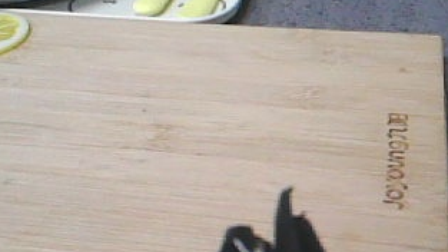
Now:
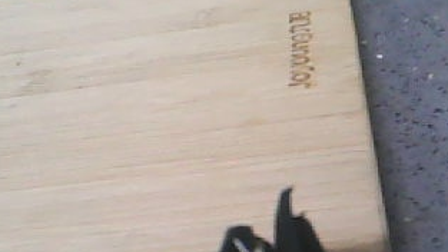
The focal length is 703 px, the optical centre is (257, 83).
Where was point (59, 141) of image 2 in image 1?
[182, 212]
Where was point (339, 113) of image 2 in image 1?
[427, 248]
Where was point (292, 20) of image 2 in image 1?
[391, 122]
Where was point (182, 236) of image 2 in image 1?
out of view
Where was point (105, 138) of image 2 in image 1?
[221, 220]
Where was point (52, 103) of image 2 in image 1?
[175, 167]
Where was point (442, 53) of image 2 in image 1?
out of view
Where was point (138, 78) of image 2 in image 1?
[250, 156]
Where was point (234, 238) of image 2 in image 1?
on the gripper
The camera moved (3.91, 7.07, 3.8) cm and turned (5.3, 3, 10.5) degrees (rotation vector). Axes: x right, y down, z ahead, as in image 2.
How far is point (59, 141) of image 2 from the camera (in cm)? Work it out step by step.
In image 1: (182, 212)
Lens distortion: small
Corrected for the turn = (182, 212) rotated by (-5.3, -3, -10.5) degrees = (174, 297)
Disparity in y = 297 - 141 = 156 px
Pixels from centre = 297 - 83 = 214 px
Depth = (focal length * move down - pixels from centre * move ahead) / disparity = (703 * 7.07 - 214 * 3.8) / 156 = (4970.21 - 813.2) / 156 = 4157.01 / 156 = 26.6 cm
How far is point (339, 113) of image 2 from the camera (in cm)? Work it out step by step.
In image 1: (427, 248)
Lens distortion: small
Corrected for the turn = (427, 248) rotated by (-5.3, -3, -10.5) degrees = (426, 284)
Disparity in y = 284 - 113 = 171 px
Pixels from centre = 284 - 83 = 201 px
Depth = (focal length * move down - pixels from centre * move ahead) / disparity = (703 * 7.07 - 201 * 3.8) / 171 = (4970.21 - 763.8) / 171 = 4206.41 / 171 = 24.6 cm
